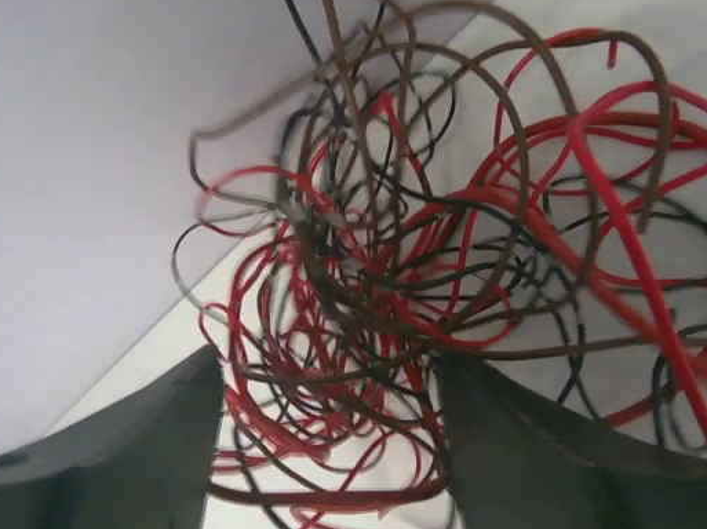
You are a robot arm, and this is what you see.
Question: How far is the point at x=54, y=396 beyond the point at x=175, y=262 as seen from the camera in centimeters?
Answer: about 12.8 centimeters

Question: How far is the point at x=106, y=351 beyond the point at x=624, y=22 as seen from the camera in centimeters?
Answer: about 23.9 centimeters

Question: How far is the point at x=48, y=391 beyond the point at x=219, y=506 as seen from the camera in centimeters?
Answer: about 8.2 centimeters

